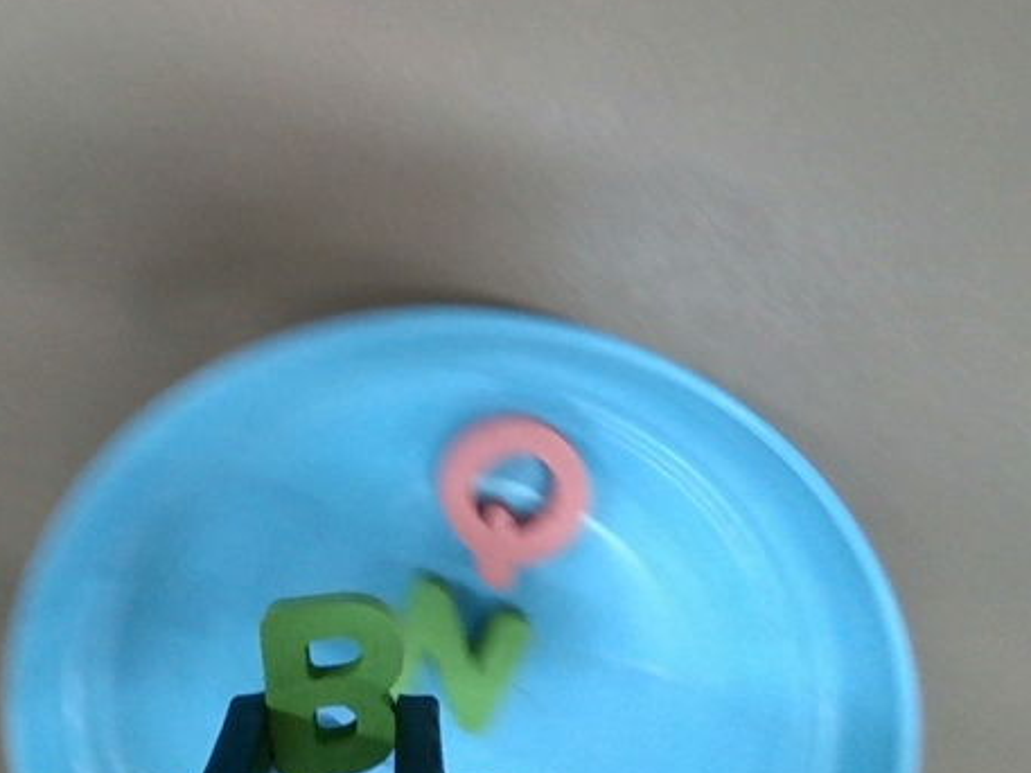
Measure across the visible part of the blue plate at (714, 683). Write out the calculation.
Actual size ≈ 18.4 cm
Edges: (40, 543), (912, 661)
Size in the image = √((912 - 40)² + (661 - 543)²) = 880 px
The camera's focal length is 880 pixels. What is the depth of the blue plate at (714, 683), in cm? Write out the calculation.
Distance from the camera = focal length × actual size / size in the image = 880 × 18.4 / 880 = 18.4 cm
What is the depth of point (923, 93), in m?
0.177
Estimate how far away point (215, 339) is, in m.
0.198
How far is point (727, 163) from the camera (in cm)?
18.3
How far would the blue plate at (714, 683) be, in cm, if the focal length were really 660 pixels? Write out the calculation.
Distance from the camera = focal length × actual size / size in the image = 660 × 18.4 / 880 = 13.8 cm
